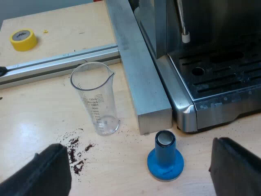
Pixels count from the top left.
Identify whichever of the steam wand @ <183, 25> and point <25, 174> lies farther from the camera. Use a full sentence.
Of the steam wand @ <183, 25> and point <25, 174>, the one sitting further away is the steam wand @ <183, 25>.
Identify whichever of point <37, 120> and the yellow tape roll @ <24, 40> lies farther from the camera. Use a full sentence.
Of point <37, 120> and the yellow tape roll @ <24, 40>, the one sitting further away is the yellow tape roll @ <24, 40>.
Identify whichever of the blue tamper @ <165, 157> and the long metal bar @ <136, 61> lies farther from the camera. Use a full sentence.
Of the blue tamper @ <165, 157> and the long metal bar @ <136, 61>, the one sitting further away is the long metal bar.
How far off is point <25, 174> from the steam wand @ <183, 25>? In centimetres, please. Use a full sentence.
The 3D distance between the steam wand @ <183, 25> and point <25, 174> comes to 34.6 centimetres.
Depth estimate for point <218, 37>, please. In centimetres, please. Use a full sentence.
The estimated depth of point <218, 37> from the camera is 42.3 centimetres.
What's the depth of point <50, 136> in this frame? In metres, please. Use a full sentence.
From where the picture was taken, point <50, 136> is about 0.409 metres away.
